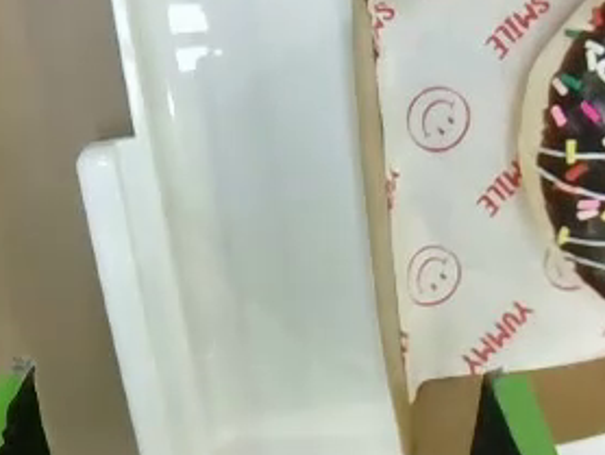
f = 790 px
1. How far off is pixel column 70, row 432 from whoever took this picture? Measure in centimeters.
Its depth is about 21.1 centimeters.
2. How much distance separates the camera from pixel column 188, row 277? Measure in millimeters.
Close to 197 millimeters.
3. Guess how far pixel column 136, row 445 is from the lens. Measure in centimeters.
Somewhere near 21.3 centimeters.
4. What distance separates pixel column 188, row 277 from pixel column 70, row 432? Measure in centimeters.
Looks like 5.9 centimeters.
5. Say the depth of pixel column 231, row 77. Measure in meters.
The camera is 0.184 meters from pixel column 231, row 77.
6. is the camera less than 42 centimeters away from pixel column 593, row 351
Yes.
